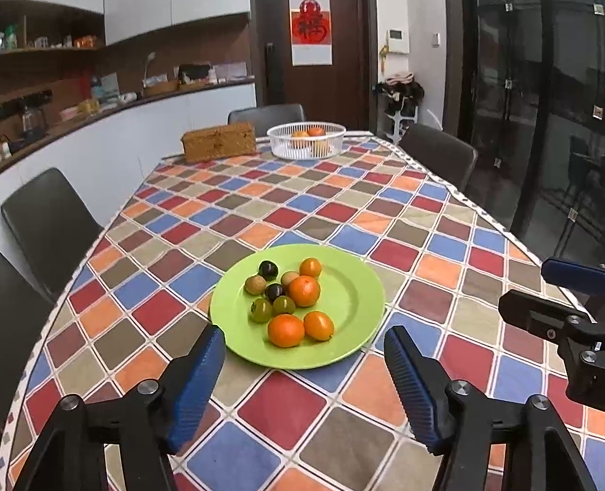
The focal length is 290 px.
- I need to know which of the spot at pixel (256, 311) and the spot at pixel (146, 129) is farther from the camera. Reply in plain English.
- Out of the spot at pixel (256, 311) and the spot at pixel (146, 129), the one further from the camera is the spot at pixel (146, 129).
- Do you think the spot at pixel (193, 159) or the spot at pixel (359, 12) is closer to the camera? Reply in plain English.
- Weighing the spot at pixel (193, 159) against the spot at pixel (359, 12) for camera distance, the nearer is the spot at pixel (193, 159).
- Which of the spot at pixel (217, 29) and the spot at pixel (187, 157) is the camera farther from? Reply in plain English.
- Between the spot at pixel (217, 29) and the spot at pixel (187, 157), the more distant from the lens is the spot at pixel (217, 29).
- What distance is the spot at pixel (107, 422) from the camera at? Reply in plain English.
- The spot at pixel (107, 422) lies at roughly 61 mm from the camera.
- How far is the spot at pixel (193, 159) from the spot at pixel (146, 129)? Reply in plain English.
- A straight line from the spot at pixel (193, 159) to the spot at pixel (146, 129) would be 1179 mm long.
